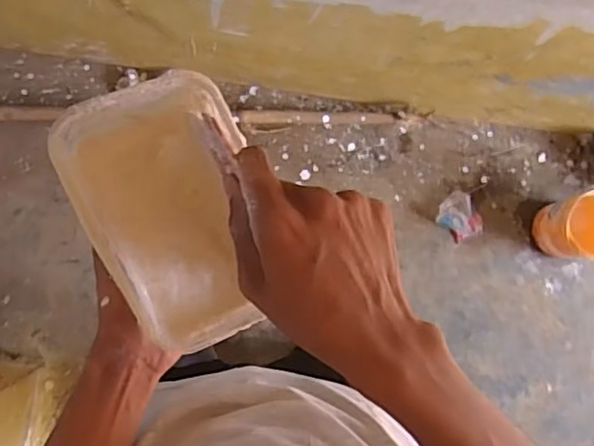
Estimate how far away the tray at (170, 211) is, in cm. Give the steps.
Endpoints: (113, 91), (226, 339)
Actual span ≈ 18.6 cm
Span in pixels = √((226 - 113)² + (339 - 91)²) = 273 px
Focal length ≈ 610 px
Distance from the camera = focal length × actual span / span in pixels = 610 × 18.6 / 273 = 41.6 cm
